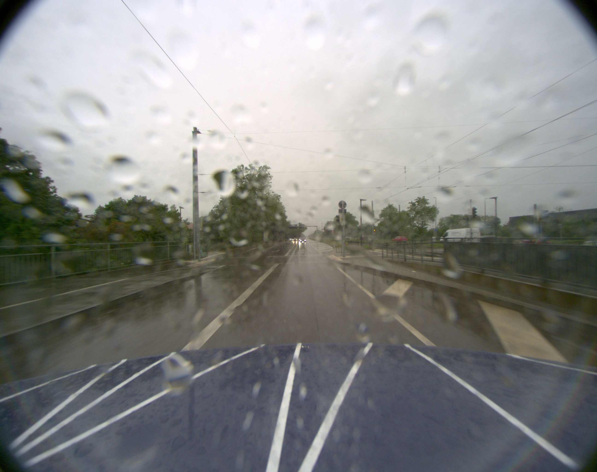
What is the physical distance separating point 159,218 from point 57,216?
4974mm

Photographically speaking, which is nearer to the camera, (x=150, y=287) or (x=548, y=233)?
(x=150, y=287)

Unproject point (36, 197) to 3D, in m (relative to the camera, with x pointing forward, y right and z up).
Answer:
(12.34, -15.48, 2.41)

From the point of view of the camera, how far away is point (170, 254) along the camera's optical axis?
1462cm

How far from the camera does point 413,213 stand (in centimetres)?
5748

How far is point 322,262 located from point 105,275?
10.9 m

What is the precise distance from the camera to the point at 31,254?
24.8ft

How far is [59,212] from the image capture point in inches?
531

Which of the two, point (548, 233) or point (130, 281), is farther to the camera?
point (548, 233)

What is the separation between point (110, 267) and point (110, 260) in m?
0.35

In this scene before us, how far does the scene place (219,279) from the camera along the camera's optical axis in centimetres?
894

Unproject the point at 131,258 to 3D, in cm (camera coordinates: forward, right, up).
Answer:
(1196, -961, -117)

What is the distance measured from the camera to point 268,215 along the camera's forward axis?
3211 cm

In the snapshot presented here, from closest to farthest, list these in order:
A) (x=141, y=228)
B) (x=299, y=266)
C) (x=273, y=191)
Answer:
(x=299, y=266) → (x=141, y=228) → (x=273, y=191)

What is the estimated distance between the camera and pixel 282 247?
79.9 m

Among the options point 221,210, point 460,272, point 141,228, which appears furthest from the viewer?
point 221,210

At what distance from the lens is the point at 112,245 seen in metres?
11.3

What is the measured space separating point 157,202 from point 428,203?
63176mm

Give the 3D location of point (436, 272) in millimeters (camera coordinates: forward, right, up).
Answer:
(7335, 4789, -1207)

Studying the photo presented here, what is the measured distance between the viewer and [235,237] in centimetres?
3125

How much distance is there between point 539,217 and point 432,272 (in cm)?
1375

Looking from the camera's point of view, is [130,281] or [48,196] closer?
[130,281]

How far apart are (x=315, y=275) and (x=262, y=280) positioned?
2276 millimetres
